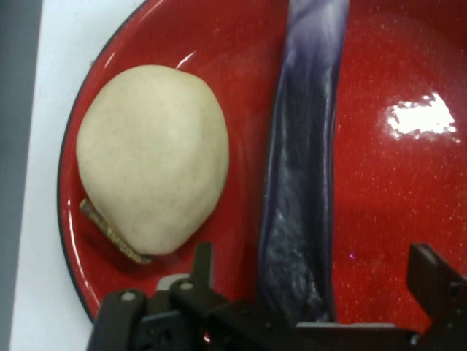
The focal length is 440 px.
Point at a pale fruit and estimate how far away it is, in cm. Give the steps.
Position in the image: (151, 159)
Edge pixels: (91, 218), (214, 94)
Span in the image = √((214 - 91)² + (218 - 94)²) = 175 px
Actual span ≈ 8.2 cm
Depth = focal length · actual span / span in the image = 440 · 8.2 / 175 = 20.6 cm
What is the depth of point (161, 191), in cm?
19.3
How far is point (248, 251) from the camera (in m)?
0.24
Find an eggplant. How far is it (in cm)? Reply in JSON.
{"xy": [303, 183], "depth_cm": 22.0}
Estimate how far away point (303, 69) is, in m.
0.23
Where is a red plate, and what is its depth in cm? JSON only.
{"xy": [401, 183], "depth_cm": 22.8}
